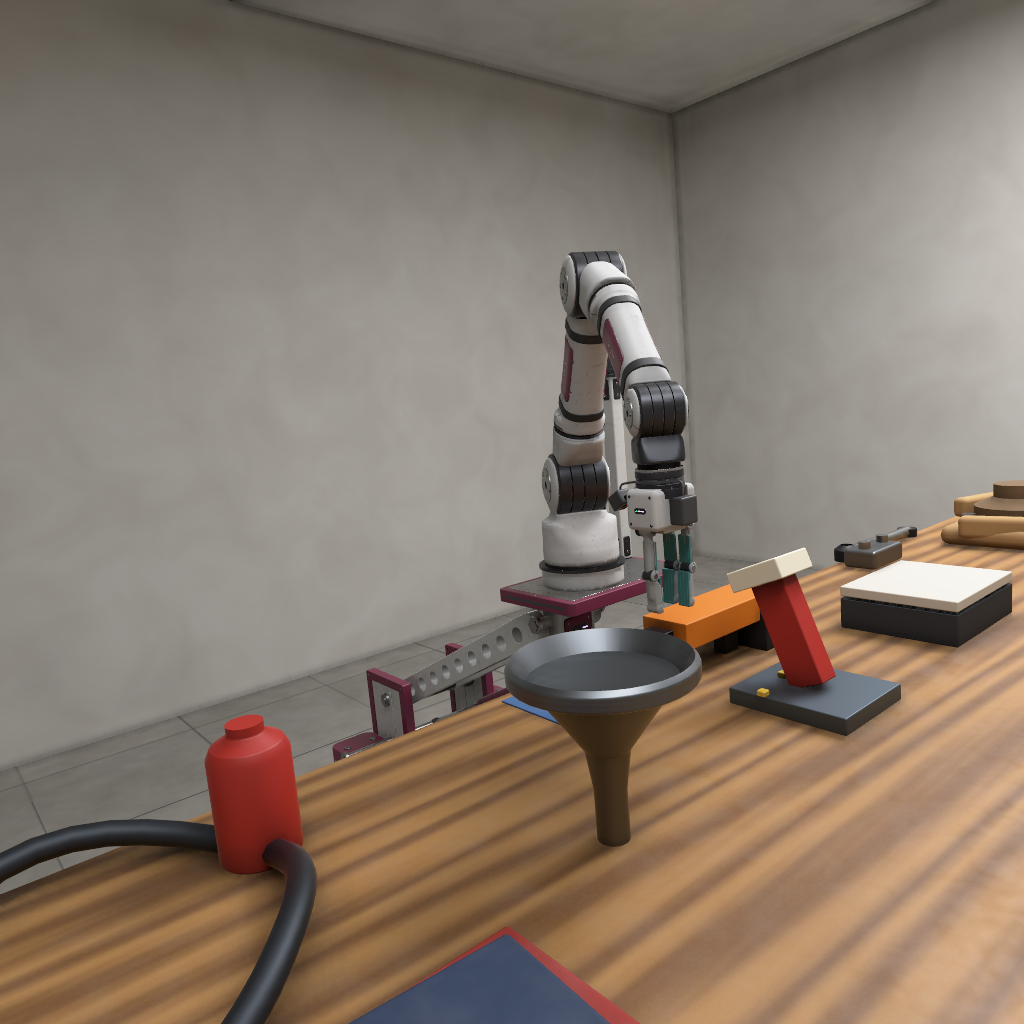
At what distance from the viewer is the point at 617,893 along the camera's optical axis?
0.66m

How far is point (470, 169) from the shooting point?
414.1 centimetres

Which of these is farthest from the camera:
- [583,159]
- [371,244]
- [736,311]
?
[736,311]

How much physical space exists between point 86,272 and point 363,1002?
317.9 centimetres

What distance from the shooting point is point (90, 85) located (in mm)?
2990

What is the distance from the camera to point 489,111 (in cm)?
419.9

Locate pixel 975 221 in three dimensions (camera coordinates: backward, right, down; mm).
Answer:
(-3887, 2327, -1459)

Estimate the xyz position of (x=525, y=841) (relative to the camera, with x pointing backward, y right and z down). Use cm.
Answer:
(-74.4, 1.3, 31.6)

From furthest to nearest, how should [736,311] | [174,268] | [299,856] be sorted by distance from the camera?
[736,311] > [174,268] > [299,856]

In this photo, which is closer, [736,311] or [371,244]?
[371,244]

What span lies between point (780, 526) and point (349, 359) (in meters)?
2.94

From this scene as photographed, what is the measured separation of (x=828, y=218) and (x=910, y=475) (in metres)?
1.54

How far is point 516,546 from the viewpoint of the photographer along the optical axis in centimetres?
449.5

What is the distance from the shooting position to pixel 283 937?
1.856 feet

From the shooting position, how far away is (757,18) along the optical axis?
3.89 m

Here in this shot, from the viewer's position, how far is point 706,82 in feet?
15.32

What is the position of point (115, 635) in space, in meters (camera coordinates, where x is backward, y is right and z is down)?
(-3.156, -1.616, 0.503)

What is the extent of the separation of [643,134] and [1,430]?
4.06m

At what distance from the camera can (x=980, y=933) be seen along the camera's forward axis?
57.3 cm

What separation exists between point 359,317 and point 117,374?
3.751 feet

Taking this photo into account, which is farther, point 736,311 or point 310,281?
point 736,311

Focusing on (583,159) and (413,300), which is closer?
(413,300)

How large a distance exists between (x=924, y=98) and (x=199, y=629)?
4.41 meters
